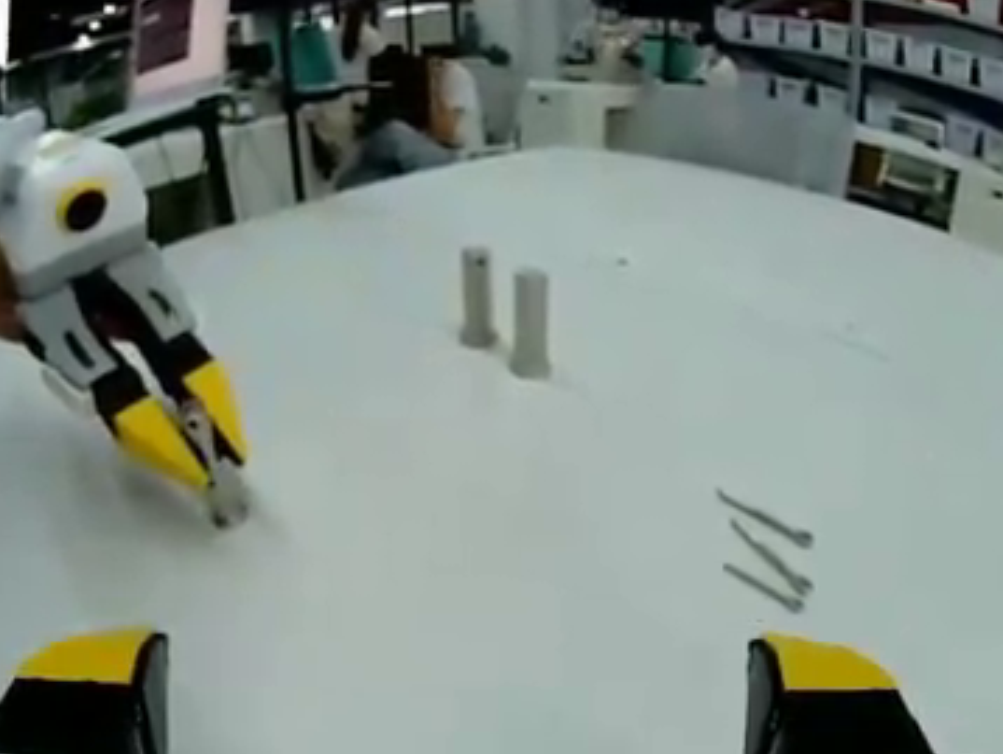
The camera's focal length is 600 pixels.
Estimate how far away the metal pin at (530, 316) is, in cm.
37.0
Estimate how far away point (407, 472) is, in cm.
29.2
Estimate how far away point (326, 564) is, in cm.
24.1
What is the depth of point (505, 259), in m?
0.557
